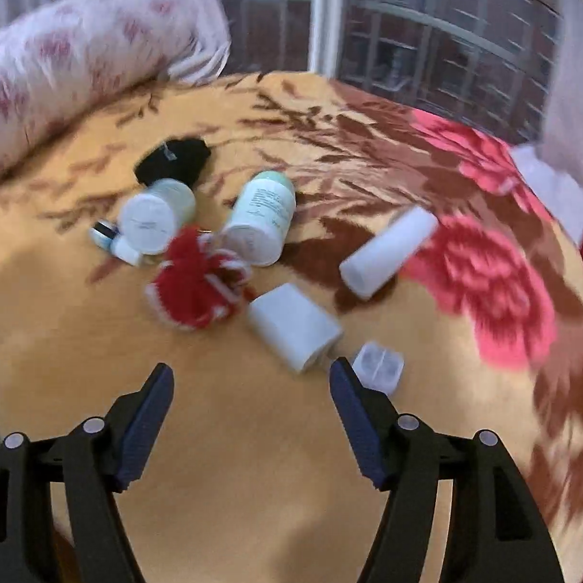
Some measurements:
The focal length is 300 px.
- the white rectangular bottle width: 5.3 centimetres.
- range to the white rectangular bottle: 17.5 centimetres.
